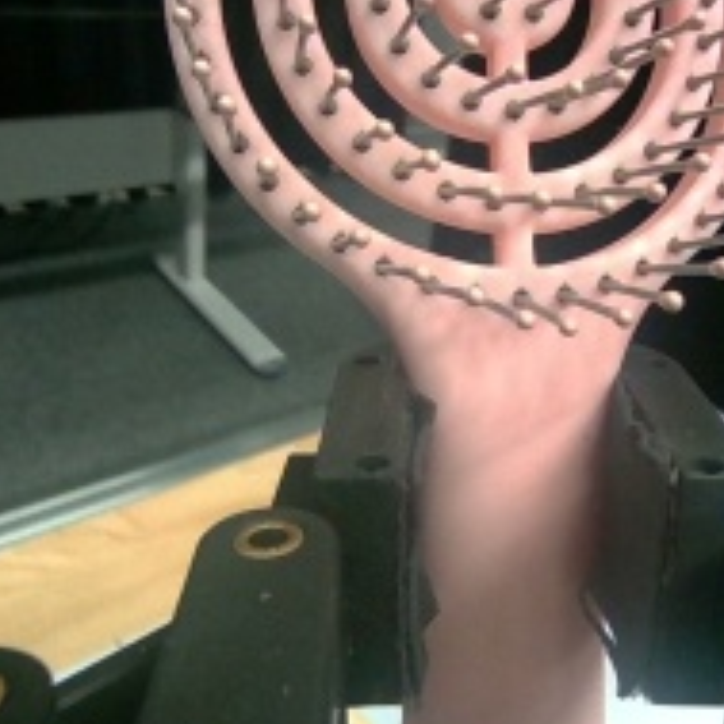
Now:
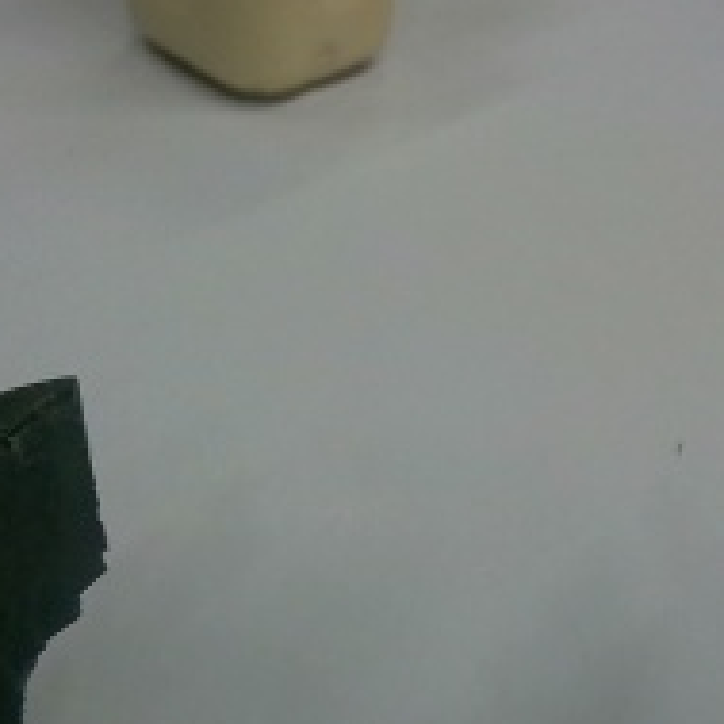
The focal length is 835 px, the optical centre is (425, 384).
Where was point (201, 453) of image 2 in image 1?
out of view
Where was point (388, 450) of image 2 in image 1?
out of view
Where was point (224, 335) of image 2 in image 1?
out of view
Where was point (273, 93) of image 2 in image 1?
out of view
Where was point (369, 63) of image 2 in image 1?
out of view
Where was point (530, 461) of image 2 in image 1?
out of view
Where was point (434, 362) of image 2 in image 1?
out of view
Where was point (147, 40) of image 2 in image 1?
out of view
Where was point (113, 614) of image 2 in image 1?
out of view
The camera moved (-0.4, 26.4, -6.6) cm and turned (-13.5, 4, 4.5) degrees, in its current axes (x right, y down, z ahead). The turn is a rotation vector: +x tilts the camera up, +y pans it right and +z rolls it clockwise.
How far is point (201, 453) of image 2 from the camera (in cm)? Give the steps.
Match in image 1: out of view, so can't triangulate
Depth by eye ≈ 19.6 cm
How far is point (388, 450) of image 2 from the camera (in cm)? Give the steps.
Match in image 1: out of view, so can't triangulate
Depth by eye ≈ 20.5 cm
